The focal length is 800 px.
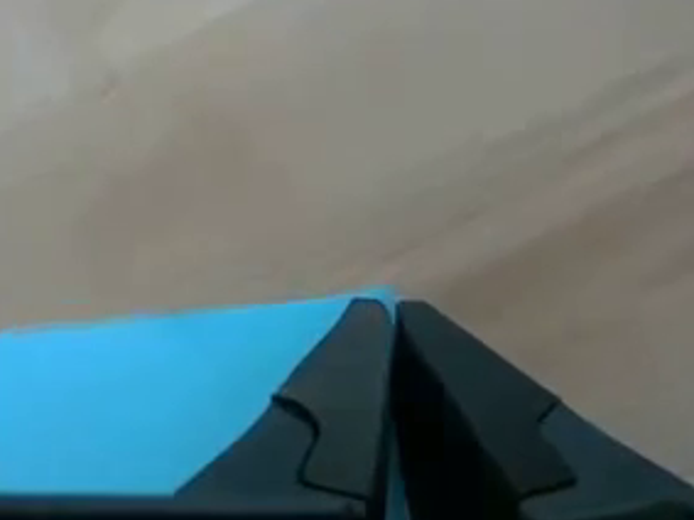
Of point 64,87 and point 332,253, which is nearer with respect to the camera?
point 332,253

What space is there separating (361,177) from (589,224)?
36 millimetres

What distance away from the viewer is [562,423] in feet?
0.232

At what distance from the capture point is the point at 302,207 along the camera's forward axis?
0.425ft

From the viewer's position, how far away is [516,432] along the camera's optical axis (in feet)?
0.227

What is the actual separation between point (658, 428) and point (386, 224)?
4.8 cm

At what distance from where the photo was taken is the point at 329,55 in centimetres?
13.6

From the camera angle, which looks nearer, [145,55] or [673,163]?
[673,163]

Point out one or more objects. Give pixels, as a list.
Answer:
- blue sheet (143, 398)

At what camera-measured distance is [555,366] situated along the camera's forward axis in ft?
0.373

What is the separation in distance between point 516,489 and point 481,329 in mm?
58

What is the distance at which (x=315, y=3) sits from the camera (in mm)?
139

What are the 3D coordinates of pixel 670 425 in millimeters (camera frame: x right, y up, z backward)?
(43, -22, -108)

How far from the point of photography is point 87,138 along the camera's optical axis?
0.143 m

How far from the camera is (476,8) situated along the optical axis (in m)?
0.131

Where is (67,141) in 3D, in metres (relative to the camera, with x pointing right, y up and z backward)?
(-0.052, 0.022, -0.144)
